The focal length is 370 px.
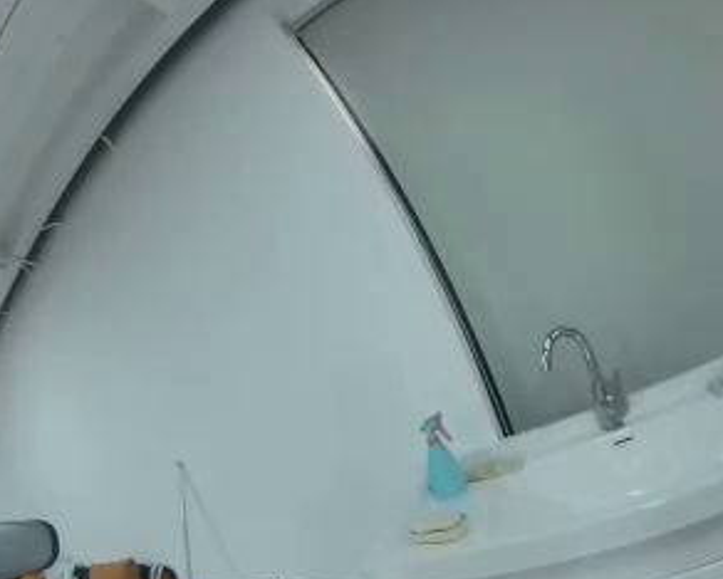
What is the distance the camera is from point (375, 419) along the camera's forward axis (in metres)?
1.031

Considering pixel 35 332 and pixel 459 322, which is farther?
pixel 35 332

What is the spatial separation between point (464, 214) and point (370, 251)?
1.079 feet

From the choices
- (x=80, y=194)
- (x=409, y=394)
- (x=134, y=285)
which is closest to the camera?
(x=409, y=394)

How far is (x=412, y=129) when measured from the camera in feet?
4.211

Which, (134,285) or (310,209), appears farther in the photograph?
(134,285)

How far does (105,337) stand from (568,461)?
187.9 centimetres

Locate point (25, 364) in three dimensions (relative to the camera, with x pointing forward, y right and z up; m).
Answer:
(1.908, -2.267, -0.373)

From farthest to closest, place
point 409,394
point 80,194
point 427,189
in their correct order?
1. point 80,194
2. point 427,189
3. point 409,394

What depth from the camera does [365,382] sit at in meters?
1.058

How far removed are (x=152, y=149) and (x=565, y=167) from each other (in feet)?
5.110

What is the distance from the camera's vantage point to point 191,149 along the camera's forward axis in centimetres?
142.3

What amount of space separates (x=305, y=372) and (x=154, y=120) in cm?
134.0

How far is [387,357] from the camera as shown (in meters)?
1.045

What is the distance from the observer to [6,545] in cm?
8.4

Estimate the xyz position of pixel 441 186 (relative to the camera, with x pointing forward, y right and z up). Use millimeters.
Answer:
(1232, 253, 325)

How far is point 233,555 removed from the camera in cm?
114.2

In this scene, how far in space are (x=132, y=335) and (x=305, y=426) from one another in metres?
0.941

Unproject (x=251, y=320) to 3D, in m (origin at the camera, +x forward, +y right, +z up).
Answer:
(1.224, -0.366, -0.094)

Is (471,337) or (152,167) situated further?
(152,167)

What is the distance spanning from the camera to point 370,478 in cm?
101.0

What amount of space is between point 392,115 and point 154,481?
1747 mm

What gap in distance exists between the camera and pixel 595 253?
1056mm
